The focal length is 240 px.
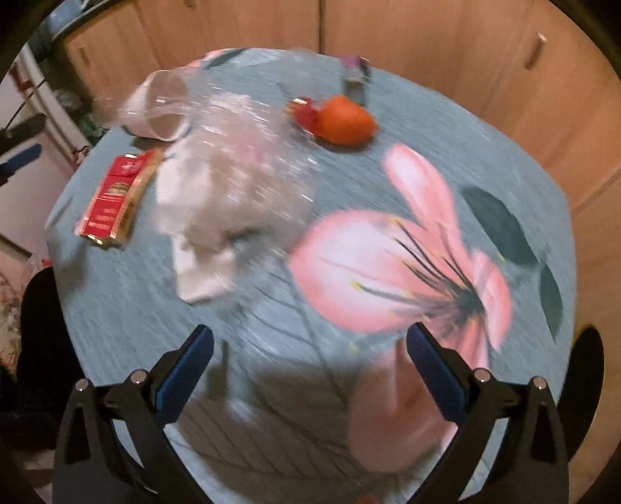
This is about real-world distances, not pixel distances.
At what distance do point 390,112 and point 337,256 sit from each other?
158mm

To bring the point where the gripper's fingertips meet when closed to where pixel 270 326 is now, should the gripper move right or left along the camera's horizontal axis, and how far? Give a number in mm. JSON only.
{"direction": "left", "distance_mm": 25}

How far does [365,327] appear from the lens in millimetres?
133

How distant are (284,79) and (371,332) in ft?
0.908

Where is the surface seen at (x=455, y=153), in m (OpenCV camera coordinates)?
(0.129, -0.094, 0.172)

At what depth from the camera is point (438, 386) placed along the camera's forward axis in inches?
2.92

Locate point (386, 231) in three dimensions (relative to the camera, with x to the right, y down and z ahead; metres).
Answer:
(0.049, -0.017, 0.152)

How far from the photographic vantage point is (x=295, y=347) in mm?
130

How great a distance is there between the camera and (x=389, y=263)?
14.5cm

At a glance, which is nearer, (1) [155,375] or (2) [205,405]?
(1) [155,375]

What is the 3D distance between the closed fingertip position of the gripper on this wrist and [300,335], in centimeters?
1.1

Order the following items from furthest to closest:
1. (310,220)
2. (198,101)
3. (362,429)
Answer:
(198,101) → (310,220) → (362,429)

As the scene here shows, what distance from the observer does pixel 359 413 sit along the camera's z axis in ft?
0.378

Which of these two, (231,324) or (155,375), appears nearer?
(155,375)

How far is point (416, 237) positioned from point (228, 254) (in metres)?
0.125

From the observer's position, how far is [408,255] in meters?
0.147

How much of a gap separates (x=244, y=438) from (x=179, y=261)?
12.2 cm

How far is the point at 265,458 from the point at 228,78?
379 millimetres

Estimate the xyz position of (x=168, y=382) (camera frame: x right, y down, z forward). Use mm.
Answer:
(-49, 43, 63)

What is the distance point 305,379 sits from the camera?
12.3 centimetres

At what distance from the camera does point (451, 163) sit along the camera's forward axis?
0.555 ft

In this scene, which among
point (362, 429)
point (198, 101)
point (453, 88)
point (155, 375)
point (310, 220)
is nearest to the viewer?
point (155, 375)

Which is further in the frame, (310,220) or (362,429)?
(310,220)

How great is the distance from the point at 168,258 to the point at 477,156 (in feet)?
0.907

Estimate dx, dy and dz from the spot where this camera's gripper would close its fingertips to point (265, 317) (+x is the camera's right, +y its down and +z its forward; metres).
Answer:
(-0.028, -0.001, 0.006)

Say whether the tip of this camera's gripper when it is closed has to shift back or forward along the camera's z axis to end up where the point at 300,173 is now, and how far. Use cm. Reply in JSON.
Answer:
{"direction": "forward", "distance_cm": 4.0}

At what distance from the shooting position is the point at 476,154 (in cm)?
17.1
